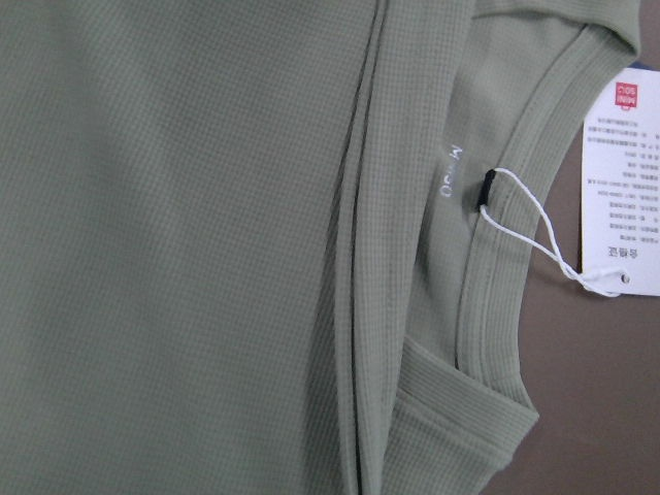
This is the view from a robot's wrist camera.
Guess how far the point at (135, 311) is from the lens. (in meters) 0.174 meters
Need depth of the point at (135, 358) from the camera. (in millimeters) 173 millimeters
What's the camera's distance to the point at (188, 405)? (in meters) 0.174 meters
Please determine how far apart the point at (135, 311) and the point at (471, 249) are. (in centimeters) 13.1 centimeters
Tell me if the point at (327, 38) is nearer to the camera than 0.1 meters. no
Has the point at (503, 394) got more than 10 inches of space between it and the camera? no
